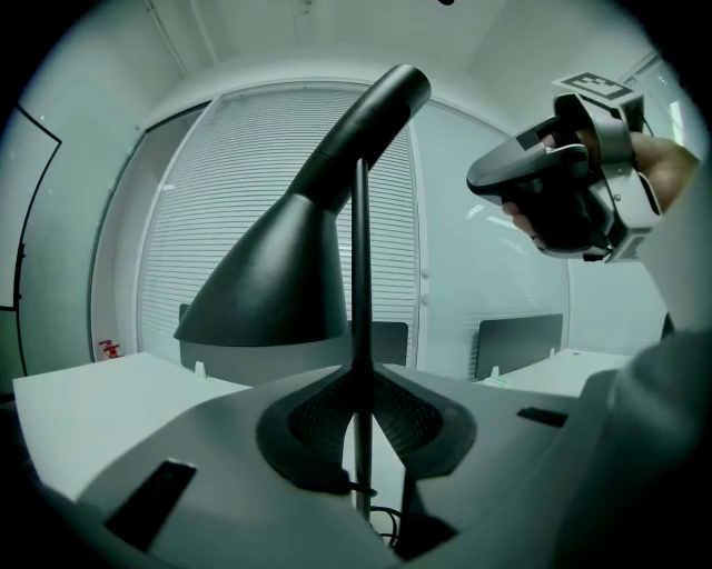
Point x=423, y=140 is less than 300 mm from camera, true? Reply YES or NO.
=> NO.
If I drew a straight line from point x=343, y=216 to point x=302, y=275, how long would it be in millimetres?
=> Just about 524 mm.
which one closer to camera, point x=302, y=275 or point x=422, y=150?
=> It looks like point x=302, y=275 is nearer.
